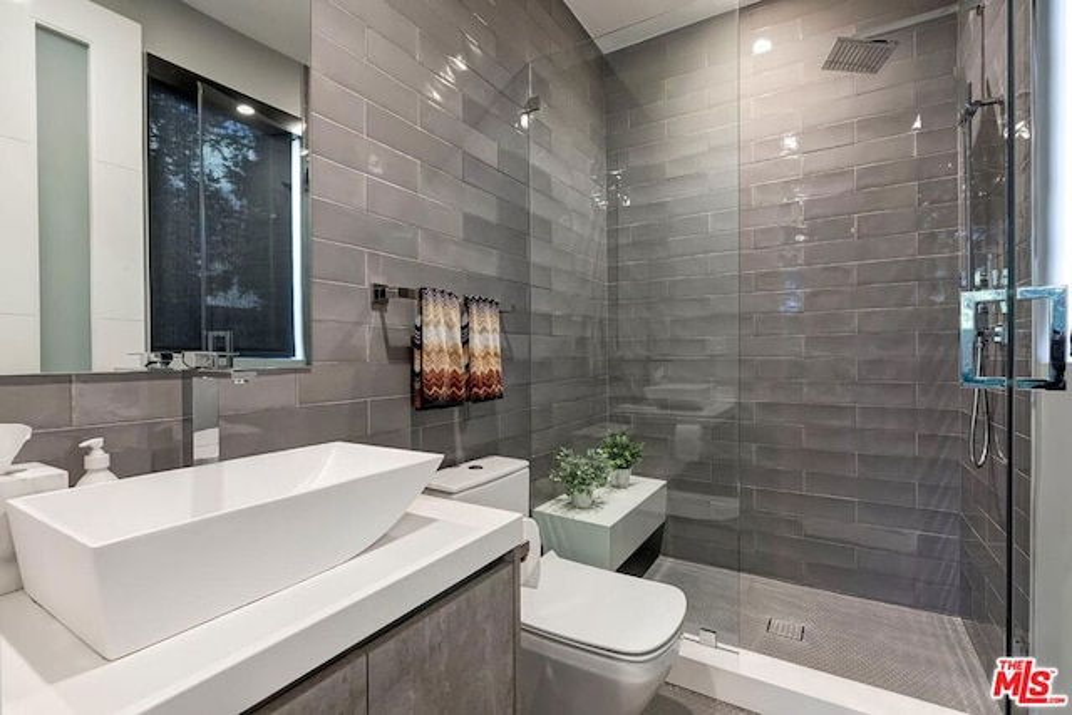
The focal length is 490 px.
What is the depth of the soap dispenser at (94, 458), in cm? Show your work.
Edges: (96, 437), (96, 483)
True size: about 8.4 cm
Size in pixels = 483 - 437 = 46 px
Distance = focal length * true size / size in pixels = 490 * 8.4 / 46 = 89.5 cm
